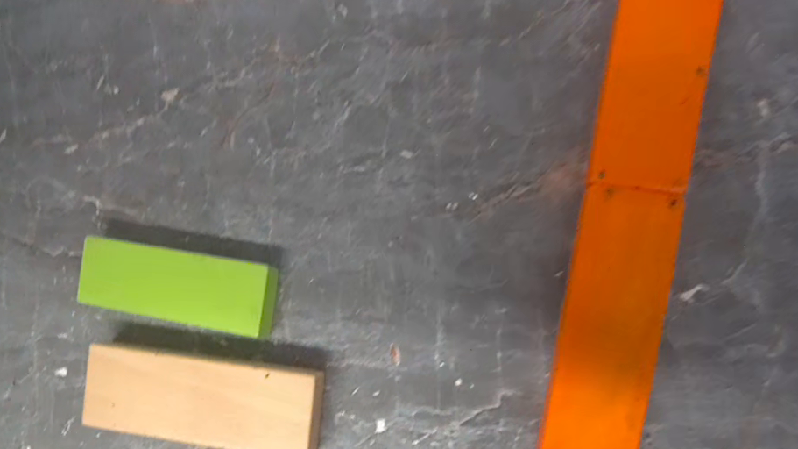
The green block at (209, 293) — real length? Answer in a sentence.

That's around 78 millimeters.

